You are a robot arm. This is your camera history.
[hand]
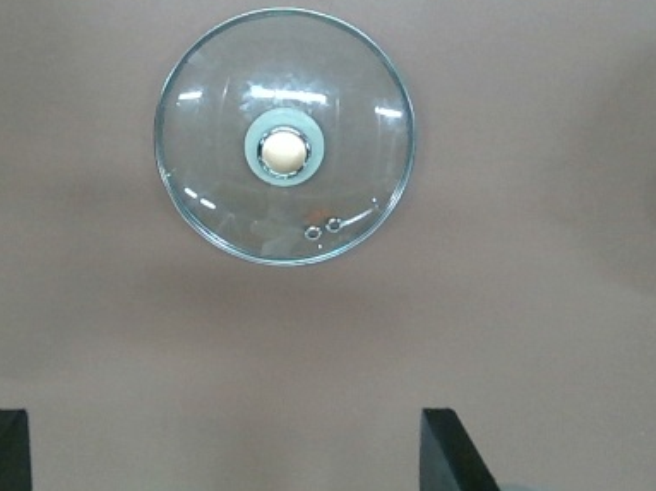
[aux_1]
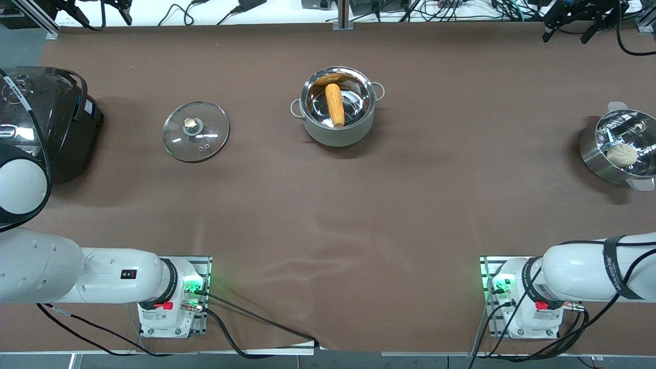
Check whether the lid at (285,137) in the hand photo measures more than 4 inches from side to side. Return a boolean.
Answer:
True
